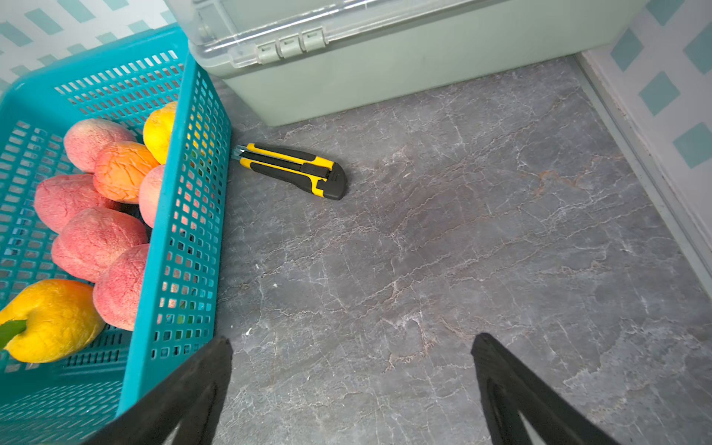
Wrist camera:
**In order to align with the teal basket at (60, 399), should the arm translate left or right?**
Left.

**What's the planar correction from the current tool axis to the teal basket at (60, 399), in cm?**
25.9 centimeters left, 14.8 centimeters down.

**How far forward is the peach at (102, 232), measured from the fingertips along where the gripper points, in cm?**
15.0 centimeters.

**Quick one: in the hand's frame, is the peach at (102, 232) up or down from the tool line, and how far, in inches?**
1.5 inches down.

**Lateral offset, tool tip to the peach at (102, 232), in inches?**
9.8 inches left.

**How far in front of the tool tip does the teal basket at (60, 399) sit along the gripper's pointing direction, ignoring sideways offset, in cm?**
6.5 centimeters.

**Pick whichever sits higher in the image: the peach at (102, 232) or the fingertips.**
The peach at (102, 232).

